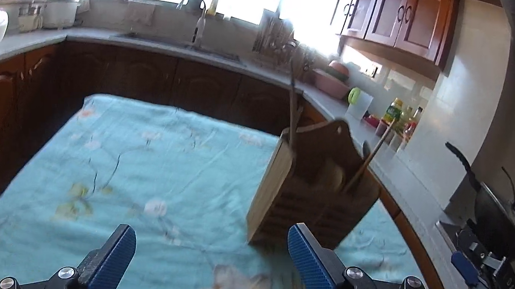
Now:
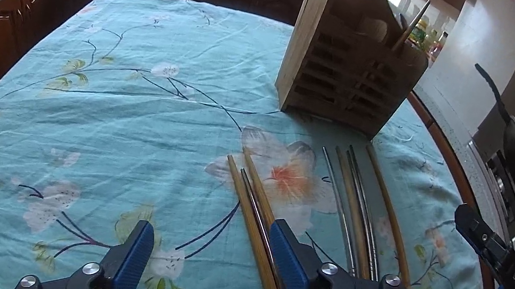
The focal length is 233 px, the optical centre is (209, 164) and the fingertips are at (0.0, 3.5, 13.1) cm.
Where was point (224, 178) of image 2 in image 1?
out of view
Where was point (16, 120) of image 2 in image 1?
[34, 239]
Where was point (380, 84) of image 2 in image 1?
[335, 219]
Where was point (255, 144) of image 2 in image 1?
[223, 279]
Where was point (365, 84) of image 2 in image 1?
[321, 220]
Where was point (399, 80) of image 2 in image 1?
[351, 213]
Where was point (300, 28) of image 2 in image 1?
[267, 179]
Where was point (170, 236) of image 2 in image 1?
out of view
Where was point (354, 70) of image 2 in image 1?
[311, 214]
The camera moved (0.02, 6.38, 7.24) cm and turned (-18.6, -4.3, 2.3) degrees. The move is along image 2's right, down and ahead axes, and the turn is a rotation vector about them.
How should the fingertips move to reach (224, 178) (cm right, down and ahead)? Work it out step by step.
Match in image 1: out of view, so can't triangulate
Depth ≈ 16.9 cm
Right of the camera = (x − centre x) × depth / focal length = (224 − 209) × 16.9 / 233 = 1.1 cm
Down from the camera = (y − centre y) × depth / focal length = (178 − 164) × 16.9 / 233 = 1.0 cm
From the fingertips = (right, down, depth) − fingertips = (1.1, 1.0, 16.9) − (0.0, 3.5, 13.1) = (1.1, -2.5, 3.8) cm
Between the fingers? no
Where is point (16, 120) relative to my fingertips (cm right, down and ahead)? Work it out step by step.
Match in image 1: (34, 239)
Lens distortion: too large to triangulate
Depth ≈ 15.8 cm
Right of the camera ≈ -18.0 cm
Down from the camera ≈ -4.0 cm
From the fingertips = (right, down, depth) − fingertips = (-18.0, -4.0, 15.8) − (0.0, 3.5, 13.1) = (-18.0, -7.5, 2.7) cm
Between the fingers? no
